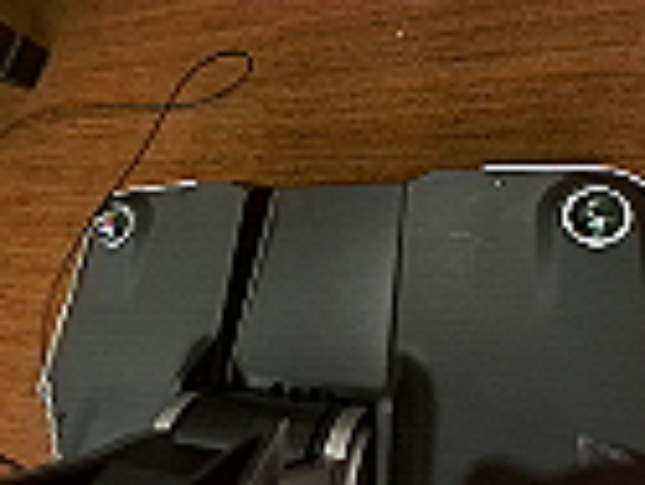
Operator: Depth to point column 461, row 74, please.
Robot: 75.5 cm
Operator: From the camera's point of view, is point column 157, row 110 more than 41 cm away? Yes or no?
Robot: yes
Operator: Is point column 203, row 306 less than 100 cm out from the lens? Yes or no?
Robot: yes
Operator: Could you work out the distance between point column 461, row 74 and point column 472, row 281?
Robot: 46.7 cm
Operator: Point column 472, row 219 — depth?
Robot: 44.0 cm
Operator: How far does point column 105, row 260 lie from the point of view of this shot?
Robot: 59.8 cm
